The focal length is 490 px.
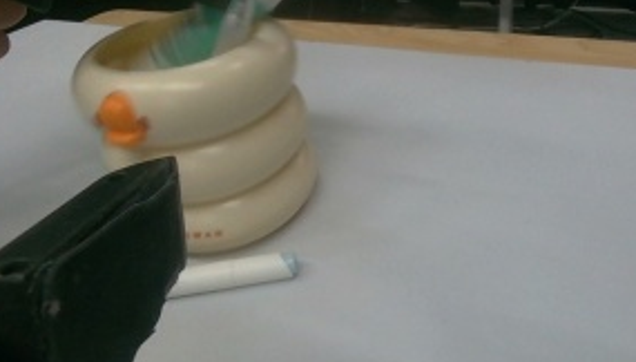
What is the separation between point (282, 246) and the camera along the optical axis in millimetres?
251

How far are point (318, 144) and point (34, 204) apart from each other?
177 mm

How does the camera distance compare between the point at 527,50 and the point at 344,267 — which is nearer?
the point at 344,267

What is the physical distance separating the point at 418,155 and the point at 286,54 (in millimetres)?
110

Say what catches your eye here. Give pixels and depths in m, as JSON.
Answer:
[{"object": "small orange duck", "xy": [121, 119], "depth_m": 0.196}, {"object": "holder", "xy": [201, 150], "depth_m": 0.216}]

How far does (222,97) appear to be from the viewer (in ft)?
0.665

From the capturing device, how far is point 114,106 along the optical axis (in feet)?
0.641

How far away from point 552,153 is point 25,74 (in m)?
0.487

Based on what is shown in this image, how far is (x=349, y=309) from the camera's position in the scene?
21.4 cm

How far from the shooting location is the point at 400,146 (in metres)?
0.301

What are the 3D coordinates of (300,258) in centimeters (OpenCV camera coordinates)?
(-0.8, 3.8, 24.4)

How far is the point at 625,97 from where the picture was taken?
0.302 m

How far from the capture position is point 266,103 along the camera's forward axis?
220 millimetres

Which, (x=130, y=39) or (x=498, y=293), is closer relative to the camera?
(x=498, y=293)

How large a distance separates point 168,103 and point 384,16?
1918 mm

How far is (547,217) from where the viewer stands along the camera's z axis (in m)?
0.233

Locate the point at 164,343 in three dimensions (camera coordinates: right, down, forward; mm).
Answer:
(-65, 69, 219)
